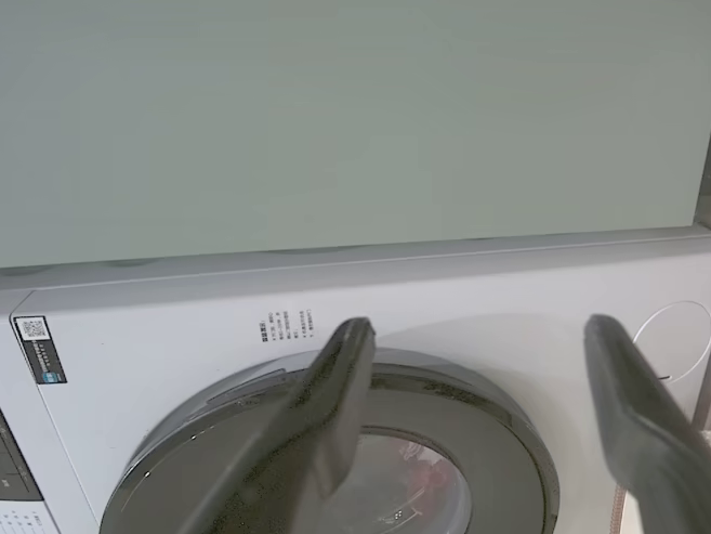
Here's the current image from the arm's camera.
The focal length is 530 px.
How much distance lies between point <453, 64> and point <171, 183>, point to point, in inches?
10 inches
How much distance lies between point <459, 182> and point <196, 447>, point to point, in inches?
14 inches
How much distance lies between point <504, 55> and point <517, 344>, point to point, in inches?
11 inches
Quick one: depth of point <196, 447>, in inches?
21 inches
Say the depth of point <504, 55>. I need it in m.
0.46 meters
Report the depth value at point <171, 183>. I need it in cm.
49 centimeters
